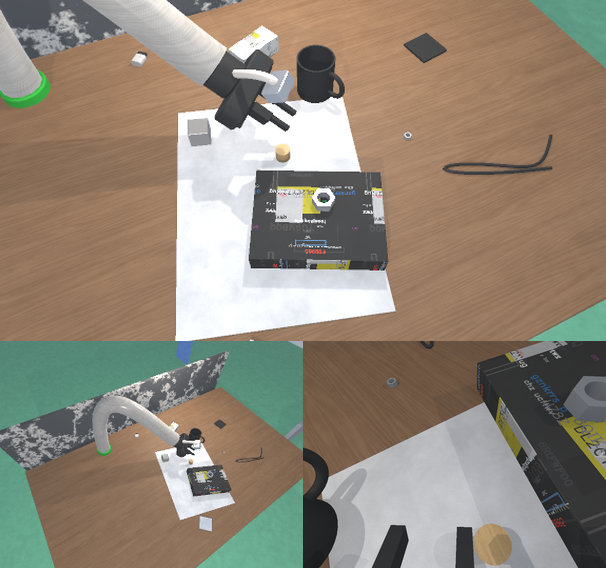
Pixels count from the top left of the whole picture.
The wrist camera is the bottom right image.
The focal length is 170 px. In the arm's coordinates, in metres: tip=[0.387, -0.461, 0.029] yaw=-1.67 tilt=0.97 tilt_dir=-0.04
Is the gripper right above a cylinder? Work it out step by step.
Cylinder: at (493, 544)
Spot straight below the gripper: (449, 536)
Offset right in the picture ≈ 0.035 m
Offset up in the picture ≈ -0.005 m
Picture right, in the arm's axes = (cos(yaw), sin(yaw)) = (cos(-1.67), sin(-1.67)) = (-0.099, -0.995)
Picture up, in the arm's axes = (-sin(yaw), cos(yaw)) = (0.995, -0.099)
Move = offset right · picture right + offset up · picture up = 0.035 · (-0.099, -0.995) + (-0.005) · (0.995, -0.099) = (-0.008, -0.034) m
Goal = tip + move = (0.387, -0.461) + (-0.008, -0.034) = (0.379, -0.495) m
Length of the move = √((-0.008)² + (-0.034)²) = 0.035 m
Lined up (within 0.02 m)? 0.035 ≥ 0.02, so no
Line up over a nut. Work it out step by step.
Nut: at (585, 403)
Spot straight below the gripper: (449, 536)
Offset right in the picture ≈ 0.106 m
Offset up in the picture ≈ 0.091 m
Picture right, in the arm's axes = (cos(yaw), sin(yaw)) = (cos(-1.67), sin(-1.67)) = (-0.099, -0.995)
Picture up, in the arm's axes = (-sin(yaw), cos(yaw)) = (0.995, -0.099)
Move = offset right · picture right + offset up · picture up = 0.106 · (-0.099, -0.995) + 0.091 · (0.995, -0.099) = (0.080, -0.114) m
Goal = tip + move = (0.387, -0.461) + (0.080, -0.114) = (0.467, -0.575) m
Length of the move = √(0.080² + (-0.114)²) = 0.139 m
Lined up already (within 0.02 m)? 0.139 ≥ 0.02, so no
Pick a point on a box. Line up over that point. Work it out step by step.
Box: at (554, 436)
Spot straight below the gripper: (449, 536)
Offset right in the picture ≈ 0.087 m
Offset up in the picture ≈ 0.074 m
Picture right, in the arm's axes = (cos(yaw), sin(yaw)) = (cos(-1.67), sin(-1.67)) = (-0.099, -0.995)
Picture up, in the arm's axes = (-sin(yaw), cos(yaw)) = (0.995, -0.099)
Move = offset right · picture right + offset up · picture up = 0.087 · (-0.099, -0.995) + 0.074 · (0.995, -0.099) = (0.065, -0.094) m
Goal = tip + move = (0.387, -0.461) + (0.065, -0.094) = (0.452, -0.555) m
Length of the move = √(0.065² + (-0.094)²) = 0.114 m
Lined up already (within 0.02 m)? 0.114 ≥ 0.02, so no
